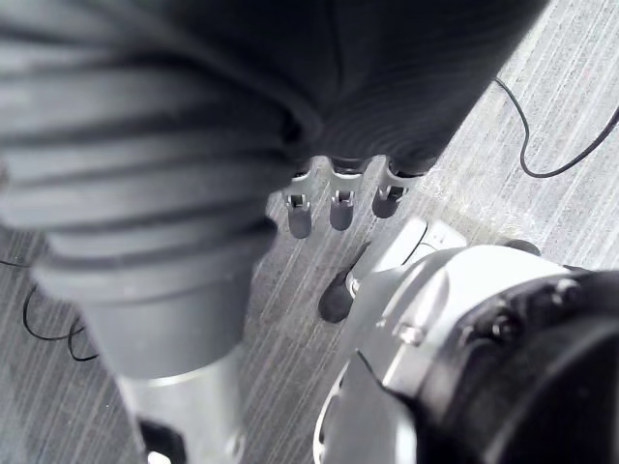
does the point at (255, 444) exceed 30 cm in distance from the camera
yes

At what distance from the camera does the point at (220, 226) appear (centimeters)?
5.3 cm

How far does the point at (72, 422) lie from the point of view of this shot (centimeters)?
77.9 cm

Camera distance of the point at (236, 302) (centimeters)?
6.2 cm

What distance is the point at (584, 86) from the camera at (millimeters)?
517 mm

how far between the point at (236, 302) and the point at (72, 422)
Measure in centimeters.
104.5 cm

